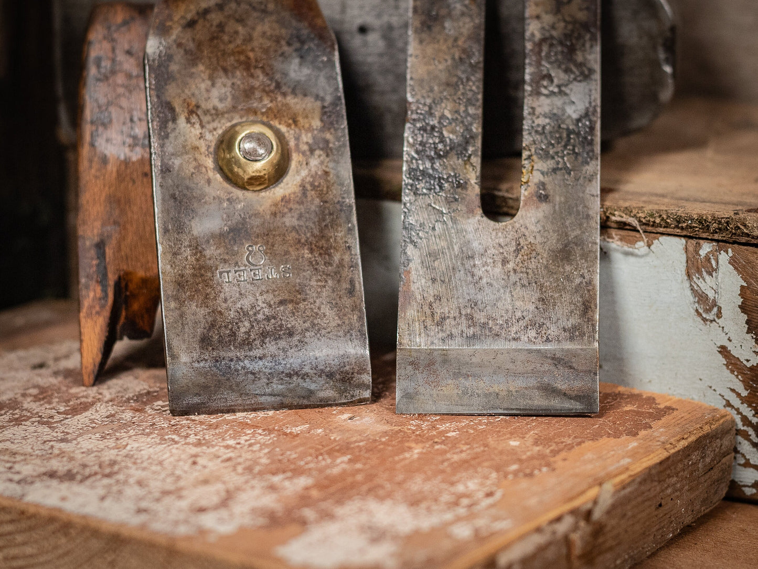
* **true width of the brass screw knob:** 1.9 cm
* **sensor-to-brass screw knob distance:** 28.7 cm
